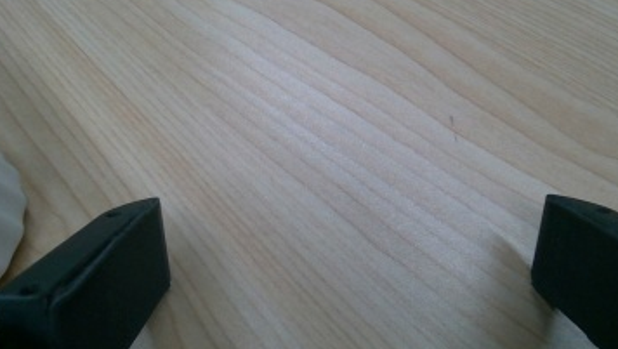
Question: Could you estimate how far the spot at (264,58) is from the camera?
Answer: 13.2 cm.

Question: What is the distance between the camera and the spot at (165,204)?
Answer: 10.8 cm.

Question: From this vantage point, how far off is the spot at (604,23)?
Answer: 13.6 cm.

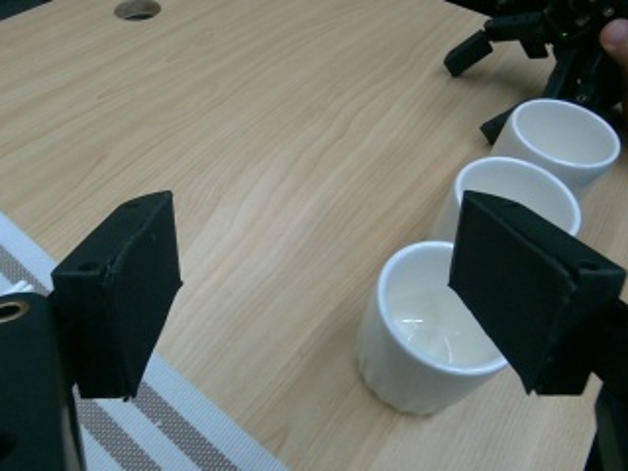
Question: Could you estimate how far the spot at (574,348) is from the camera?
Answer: 7.7 cm.

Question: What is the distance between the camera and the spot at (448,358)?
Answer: 23.2 cm.

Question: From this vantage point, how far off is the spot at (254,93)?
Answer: 37.4 cm.

